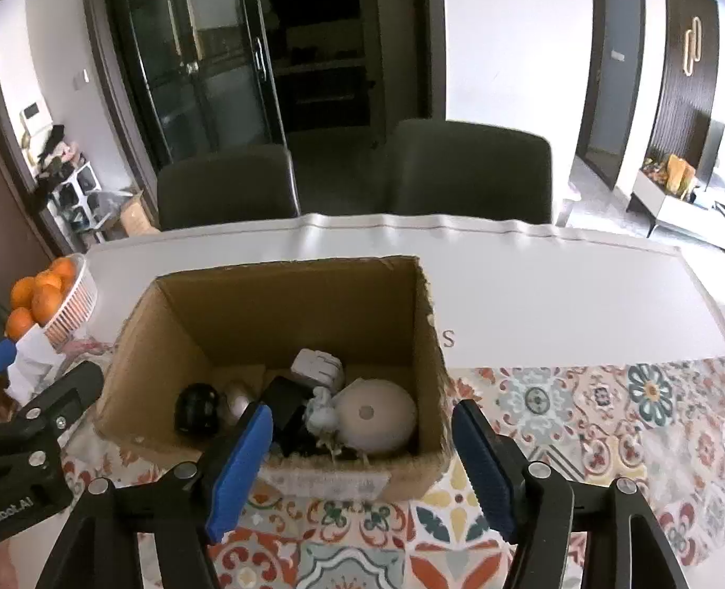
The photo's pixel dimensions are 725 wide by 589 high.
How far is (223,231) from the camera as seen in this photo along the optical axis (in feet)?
1.915

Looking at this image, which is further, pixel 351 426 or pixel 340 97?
pixel 340 97

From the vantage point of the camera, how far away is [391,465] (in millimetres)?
140

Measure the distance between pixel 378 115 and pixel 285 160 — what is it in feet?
3.450

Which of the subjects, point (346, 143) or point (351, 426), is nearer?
point (351, 426)

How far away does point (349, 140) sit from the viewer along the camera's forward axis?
9.073 ft

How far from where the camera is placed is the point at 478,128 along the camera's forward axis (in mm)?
614

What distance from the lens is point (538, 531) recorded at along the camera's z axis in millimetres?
49

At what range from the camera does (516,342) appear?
0.358 meters

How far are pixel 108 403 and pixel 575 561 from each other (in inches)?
16.69

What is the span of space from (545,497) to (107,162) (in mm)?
2100

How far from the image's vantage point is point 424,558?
20.8cm

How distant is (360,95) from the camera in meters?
2.675

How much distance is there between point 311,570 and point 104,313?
546 millimetres

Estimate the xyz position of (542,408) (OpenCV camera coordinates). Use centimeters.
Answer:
(19.5, 11.8, 29.5)

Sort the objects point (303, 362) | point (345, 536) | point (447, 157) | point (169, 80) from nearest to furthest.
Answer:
1. point (345, 536)
2. point (303, 362)
3. point (447, 157)
4. point (169, 80)

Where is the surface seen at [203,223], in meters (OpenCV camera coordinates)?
(-0.350, -0.164, 0.649)

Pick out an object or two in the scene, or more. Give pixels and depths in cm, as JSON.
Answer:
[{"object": "black mouse", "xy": [197, 406], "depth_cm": 26.6}, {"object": "white charger", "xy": [317, 367], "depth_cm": 29.5}, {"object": "tiled mat", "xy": [620, 422], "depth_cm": 26.4}, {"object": "small pale figurine", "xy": [323, 414], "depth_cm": 24.9}, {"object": "open cardboard box", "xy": [294, 300], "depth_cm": 26.8}, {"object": "black block", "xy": [286, 396], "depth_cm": 29.4}]
